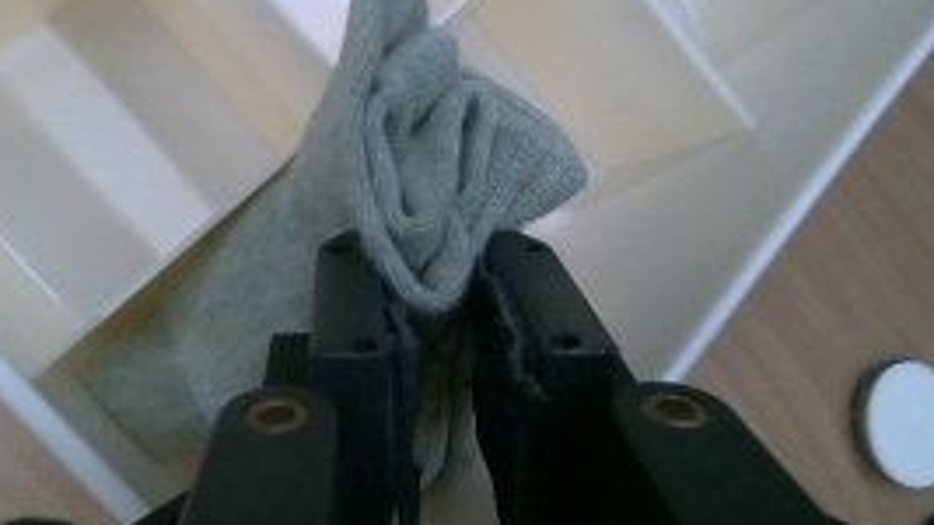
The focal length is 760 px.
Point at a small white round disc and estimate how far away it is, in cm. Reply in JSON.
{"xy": [907, 425], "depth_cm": 21.3}
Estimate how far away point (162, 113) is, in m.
0.163
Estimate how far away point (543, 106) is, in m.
0.191
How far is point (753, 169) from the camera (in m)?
0.140
